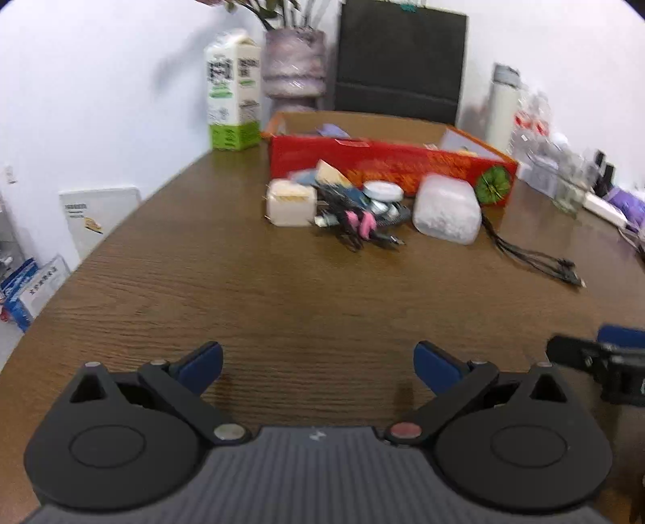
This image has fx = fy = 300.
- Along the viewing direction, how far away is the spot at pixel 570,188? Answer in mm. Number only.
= 379
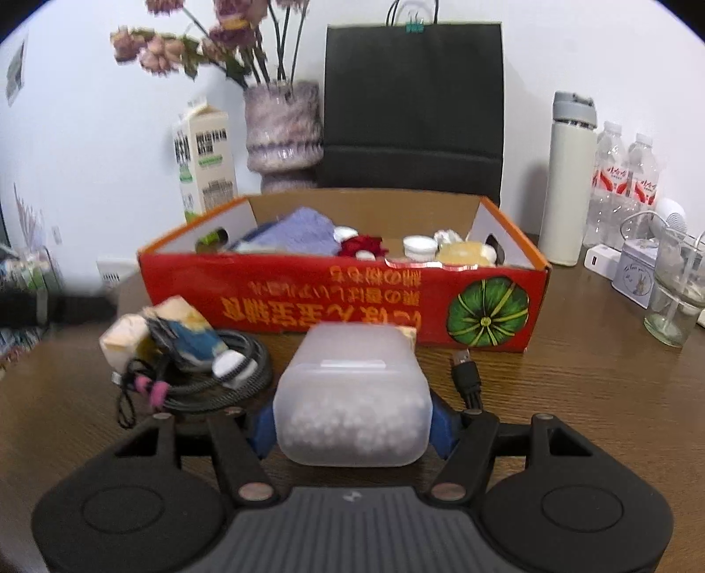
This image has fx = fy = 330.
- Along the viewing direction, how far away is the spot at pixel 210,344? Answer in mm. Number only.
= 213
